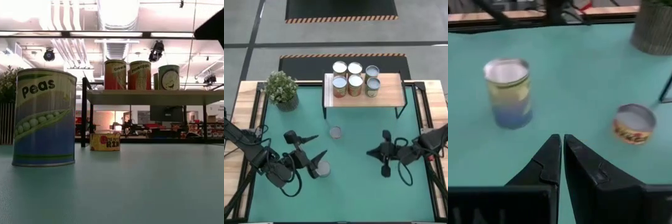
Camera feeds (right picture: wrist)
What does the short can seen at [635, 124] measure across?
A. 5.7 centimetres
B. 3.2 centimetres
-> A
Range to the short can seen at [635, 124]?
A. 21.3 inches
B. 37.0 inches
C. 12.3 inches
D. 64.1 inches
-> C
